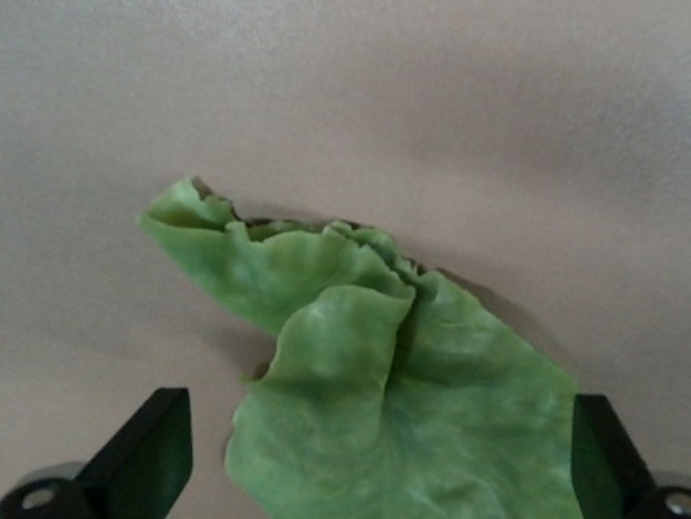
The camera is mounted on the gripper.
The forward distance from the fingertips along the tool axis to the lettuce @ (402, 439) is 2 centimeters.
